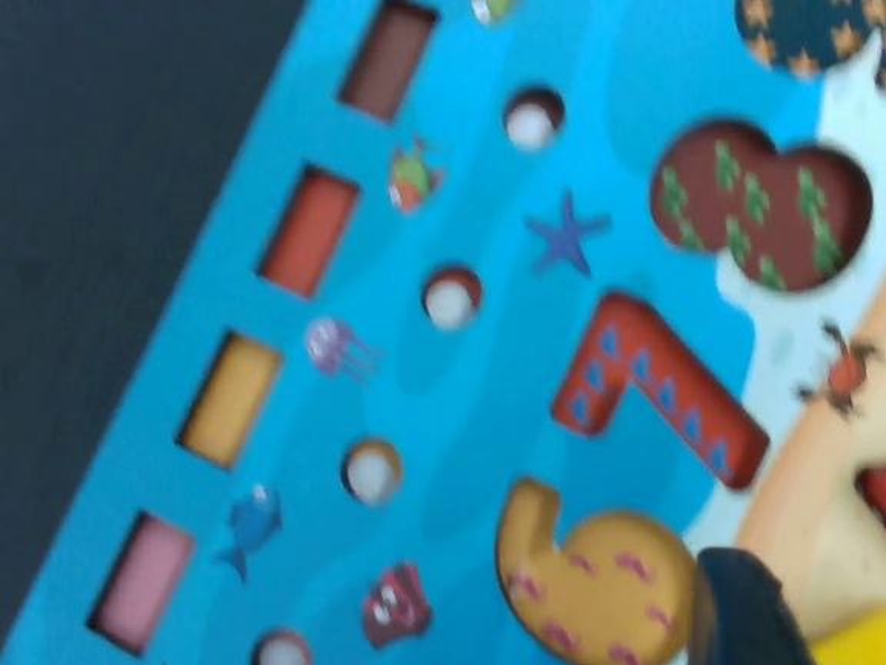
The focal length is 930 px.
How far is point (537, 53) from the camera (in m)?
0.186
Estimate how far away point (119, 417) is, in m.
0.191
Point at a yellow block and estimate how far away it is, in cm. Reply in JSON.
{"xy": [243, 370], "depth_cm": 18.8}
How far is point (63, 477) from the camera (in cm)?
19.0
